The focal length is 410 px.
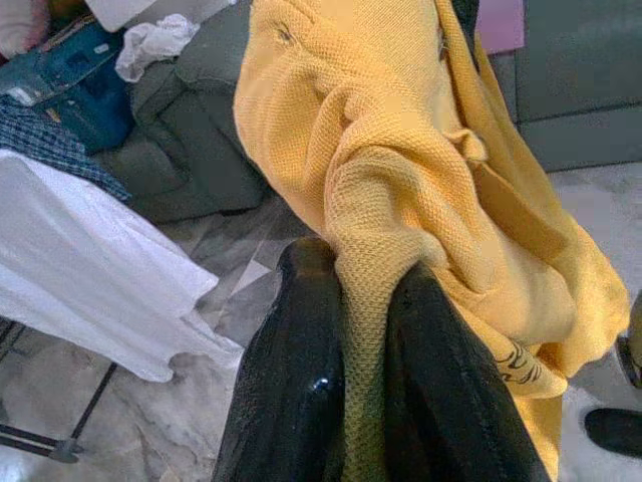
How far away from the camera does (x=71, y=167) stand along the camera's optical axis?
2.297ft

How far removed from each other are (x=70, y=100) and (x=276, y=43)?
121.0 cm

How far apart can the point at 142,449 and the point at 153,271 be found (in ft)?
1.779

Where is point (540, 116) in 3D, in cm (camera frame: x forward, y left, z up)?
(87.0, -46.6, 26.5)

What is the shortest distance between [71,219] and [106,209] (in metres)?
0.065

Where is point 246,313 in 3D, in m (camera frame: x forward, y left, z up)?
(1.148, 0.220, -0.209)

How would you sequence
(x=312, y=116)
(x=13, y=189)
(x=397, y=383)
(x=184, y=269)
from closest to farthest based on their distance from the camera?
(x=397, y=383), (x=312, y=116), (x=13, y=189), (x=184, y=269)

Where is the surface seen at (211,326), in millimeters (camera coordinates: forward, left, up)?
(1168, 325, -250)

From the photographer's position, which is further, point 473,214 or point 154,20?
point 154,20

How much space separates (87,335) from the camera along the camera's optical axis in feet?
2.888

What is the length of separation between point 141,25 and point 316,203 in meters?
1.123

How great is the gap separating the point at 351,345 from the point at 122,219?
2.390 feet

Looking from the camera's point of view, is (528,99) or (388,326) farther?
(528,99)

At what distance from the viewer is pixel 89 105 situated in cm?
109.0

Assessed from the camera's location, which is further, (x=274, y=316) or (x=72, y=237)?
(x=72, y=237)

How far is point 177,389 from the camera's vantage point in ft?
3.556

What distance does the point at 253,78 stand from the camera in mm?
128

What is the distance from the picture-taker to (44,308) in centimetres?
80.2

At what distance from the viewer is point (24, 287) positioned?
2.510ft

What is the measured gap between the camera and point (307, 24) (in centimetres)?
10.7

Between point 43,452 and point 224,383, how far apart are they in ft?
1.601

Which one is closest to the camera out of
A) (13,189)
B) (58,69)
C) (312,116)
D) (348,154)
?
(348,154)

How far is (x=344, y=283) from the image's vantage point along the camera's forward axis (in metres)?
0.073
